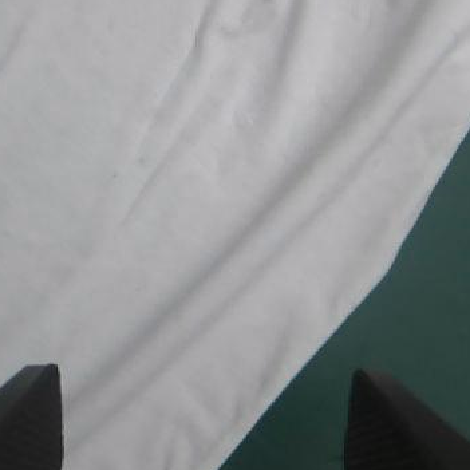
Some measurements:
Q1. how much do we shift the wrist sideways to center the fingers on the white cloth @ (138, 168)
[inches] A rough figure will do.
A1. Something like 1 inch left.

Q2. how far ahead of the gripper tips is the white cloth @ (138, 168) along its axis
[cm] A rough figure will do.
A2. Close to 20 centimetres.

